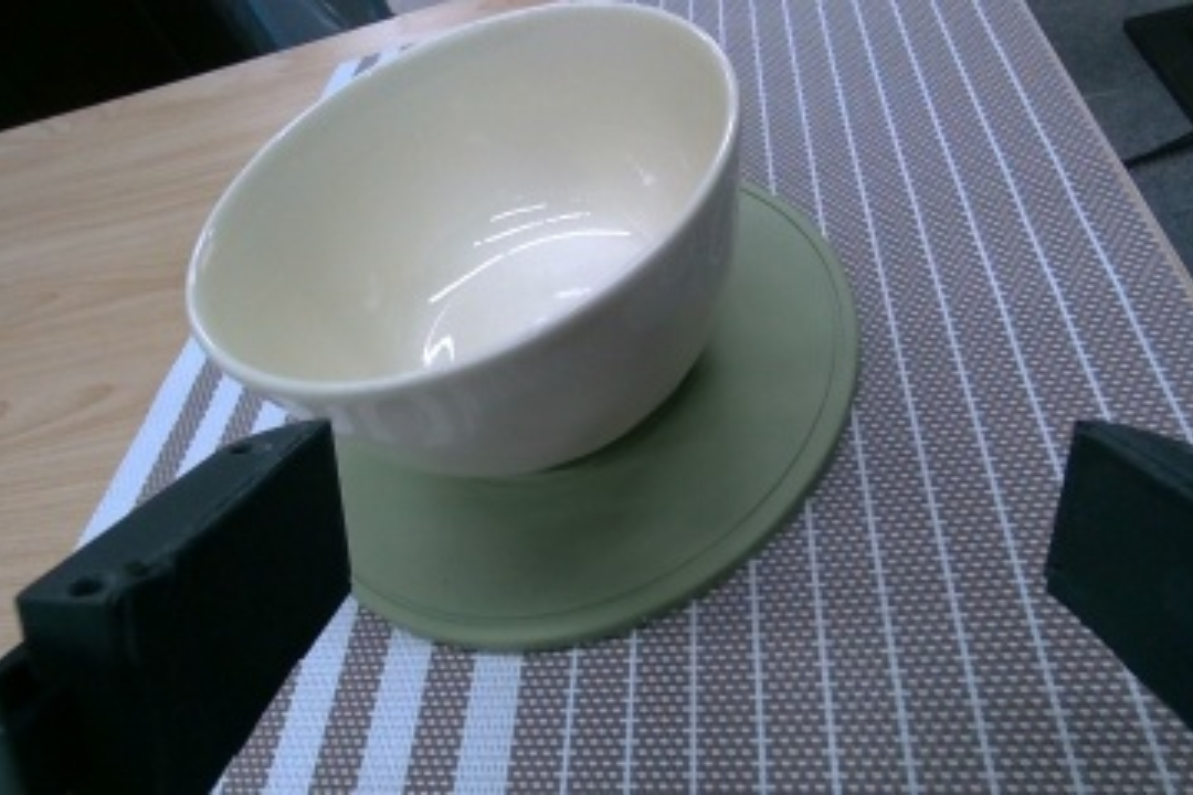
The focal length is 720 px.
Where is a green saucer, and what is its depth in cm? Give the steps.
Position in the image: (714, 481)
Edges: (372, 606), (854, 308)
Size in pixels = √((854 − 372)² + (606 − 308)²) = 567 px
Actual size ≈ 13.7 cm
Depth = focal length × actual size ÷ size in pixels = 720 × 13.7 ÷ 567 = 17.4 cm
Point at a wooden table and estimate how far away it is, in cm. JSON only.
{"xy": [51, 250], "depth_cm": 34.1}
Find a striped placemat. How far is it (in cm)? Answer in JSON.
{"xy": [929, 250], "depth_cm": 19.1}
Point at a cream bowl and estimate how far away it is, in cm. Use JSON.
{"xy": [475, 233], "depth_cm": 20.9}
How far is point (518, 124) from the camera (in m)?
0.198
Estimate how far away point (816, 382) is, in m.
0.171
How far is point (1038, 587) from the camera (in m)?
0.136
